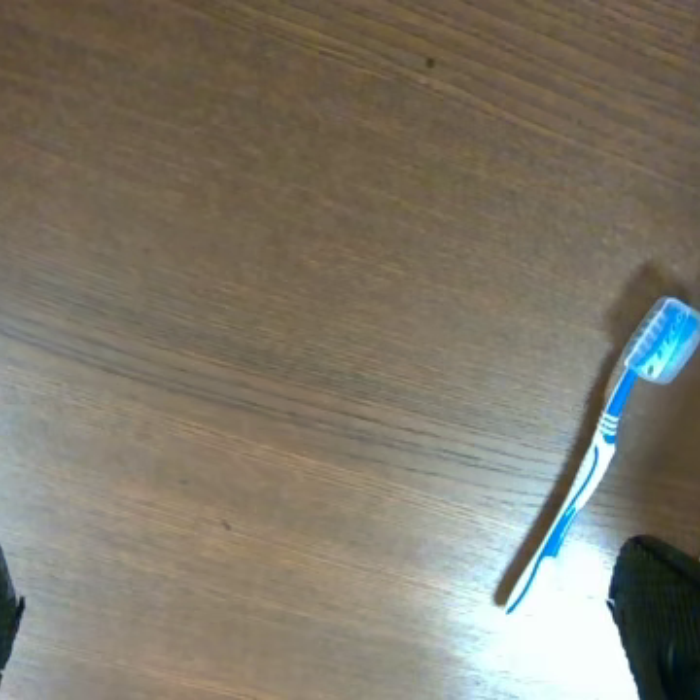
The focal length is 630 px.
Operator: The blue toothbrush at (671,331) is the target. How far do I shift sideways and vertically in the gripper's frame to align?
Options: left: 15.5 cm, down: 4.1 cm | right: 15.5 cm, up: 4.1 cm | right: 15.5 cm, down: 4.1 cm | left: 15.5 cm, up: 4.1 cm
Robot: right: 15.5 cm, down: 4.1 cm
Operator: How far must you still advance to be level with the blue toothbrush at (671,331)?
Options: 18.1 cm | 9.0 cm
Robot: 18.1 cm
